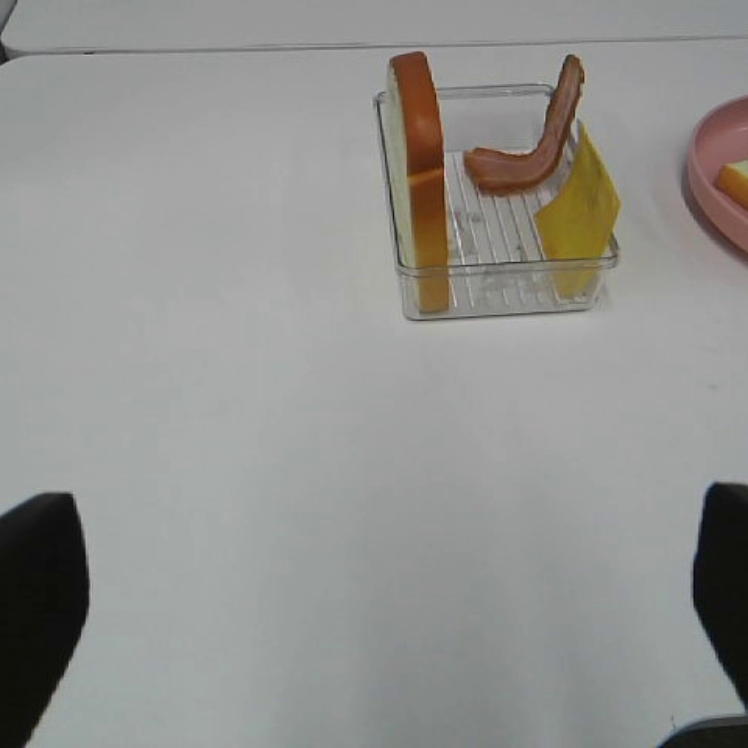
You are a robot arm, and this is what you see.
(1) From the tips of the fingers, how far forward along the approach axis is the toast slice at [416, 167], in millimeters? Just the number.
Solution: 319
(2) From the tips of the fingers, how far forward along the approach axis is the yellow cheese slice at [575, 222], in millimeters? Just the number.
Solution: 391
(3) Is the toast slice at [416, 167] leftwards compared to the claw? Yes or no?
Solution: No.
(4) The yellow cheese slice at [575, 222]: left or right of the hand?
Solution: right
